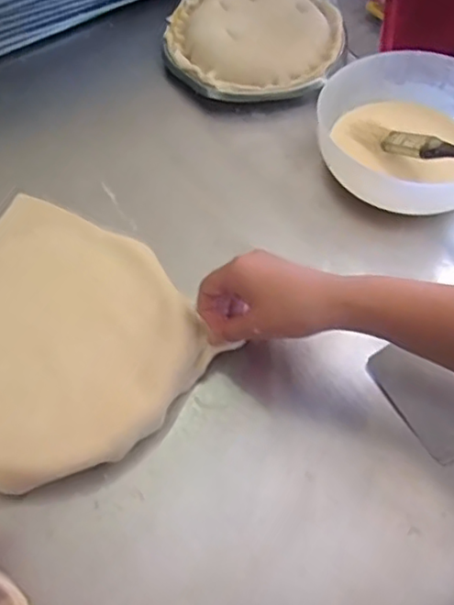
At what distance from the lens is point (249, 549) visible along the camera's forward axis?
1.436ft

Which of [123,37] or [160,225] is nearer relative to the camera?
[160,225]

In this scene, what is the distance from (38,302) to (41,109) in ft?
0.910

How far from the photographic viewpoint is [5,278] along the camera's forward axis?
49.1cm

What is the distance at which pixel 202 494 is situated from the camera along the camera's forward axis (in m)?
0.451

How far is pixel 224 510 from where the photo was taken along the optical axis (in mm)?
447

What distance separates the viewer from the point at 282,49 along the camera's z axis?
2.163ft

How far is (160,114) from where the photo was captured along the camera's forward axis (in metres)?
0.657

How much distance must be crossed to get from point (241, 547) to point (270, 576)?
0.026m

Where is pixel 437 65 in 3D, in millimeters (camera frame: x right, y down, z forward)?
(213, -240, 603)

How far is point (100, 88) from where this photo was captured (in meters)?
0.684

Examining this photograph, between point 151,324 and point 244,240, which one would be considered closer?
point 151,324

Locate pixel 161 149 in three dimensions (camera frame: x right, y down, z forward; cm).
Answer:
(-6.7, -15.7, 62.2)

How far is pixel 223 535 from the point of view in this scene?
0.441m

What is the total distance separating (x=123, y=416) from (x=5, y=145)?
0.340 m

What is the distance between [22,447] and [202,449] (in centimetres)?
12.6

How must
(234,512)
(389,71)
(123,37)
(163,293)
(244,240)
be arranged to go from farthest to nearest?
(123,37) > (389,71) > (244,240) > (163,293) > (234,512)

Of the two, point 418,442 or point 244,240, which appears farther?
point 244,240

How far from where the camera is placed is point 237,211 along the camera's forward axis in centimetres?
57.4

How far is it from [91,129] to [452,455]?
467mm

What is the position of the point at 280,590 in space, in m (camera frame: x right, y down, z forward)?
(0.036, 0.194, 0.426)

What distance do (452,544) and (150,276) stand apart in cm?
29.9

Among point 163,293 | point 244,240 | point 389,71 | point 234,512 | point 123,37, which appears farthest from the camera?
point 123,37
